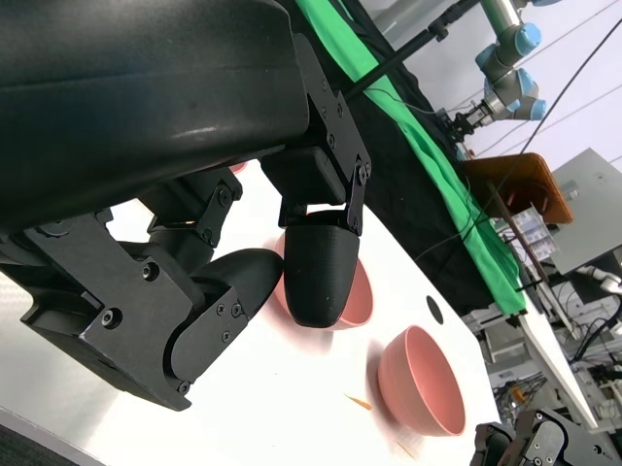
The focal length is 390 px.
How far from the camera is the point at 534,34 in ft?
3.566

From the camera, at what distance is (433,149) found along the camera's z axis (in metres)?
1.034

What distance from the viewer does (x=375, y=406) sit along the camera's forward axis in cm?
39.7

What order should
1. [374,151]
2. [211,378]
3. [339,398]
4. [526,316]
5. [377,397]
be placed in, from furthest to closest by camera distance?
[526,316], [374,151], [377,397], [339,398], [211,378]

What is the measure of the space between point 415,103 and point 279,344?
1.163 meters

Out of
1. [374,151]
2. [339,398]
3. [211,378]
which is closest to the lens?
[211,378]

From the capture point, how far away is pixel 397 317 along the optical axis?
552mm

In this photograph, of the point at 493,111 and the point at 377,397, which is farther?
the point at 493,111

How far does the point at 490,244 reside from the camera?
1.080 meters

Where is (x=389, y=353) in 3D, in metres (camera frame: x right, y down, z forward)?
(0.078, 0.130, 0.413)

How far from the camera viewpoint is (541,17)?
1782 millimetres

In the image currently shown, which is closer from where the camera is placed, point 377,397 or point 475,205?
point 377,397

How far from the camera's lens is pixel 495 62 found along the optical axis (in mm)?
1189

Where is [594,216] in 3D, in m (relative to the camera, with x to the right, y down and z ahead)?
(1.021, -0.063, 1.401)

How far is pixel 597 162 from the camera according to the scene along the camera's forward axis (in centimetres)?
157.8

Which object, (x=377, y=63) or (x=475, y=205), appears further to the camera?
(x=475, y=205)

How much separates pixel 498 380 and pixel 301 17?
4.403 feet

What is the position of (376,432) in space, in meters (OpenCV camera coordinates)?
(0.059, 0.196, 0.375)

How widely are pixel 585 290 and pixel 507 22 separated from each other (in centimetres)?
245.9

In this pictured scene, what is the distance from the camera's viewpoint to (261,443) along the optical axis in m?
0.265

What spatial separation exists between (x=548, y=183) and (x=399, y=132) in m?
0.498

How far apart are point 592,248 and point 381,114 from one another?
38.85 inches

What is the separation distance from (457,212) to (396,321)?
0.525 metres
